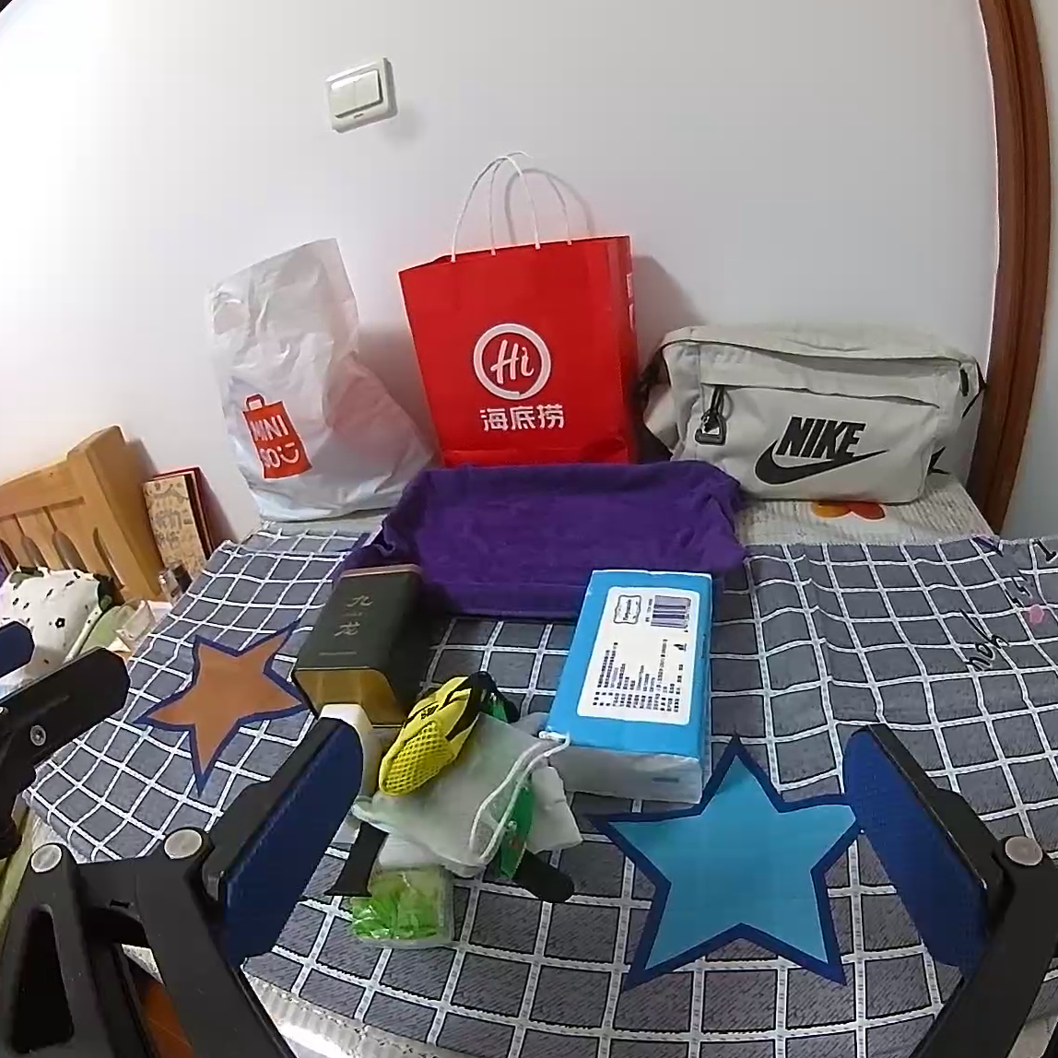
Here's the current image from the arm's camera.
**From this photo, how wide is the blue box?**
89 mm.

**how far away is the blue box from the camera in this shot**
315 mm.

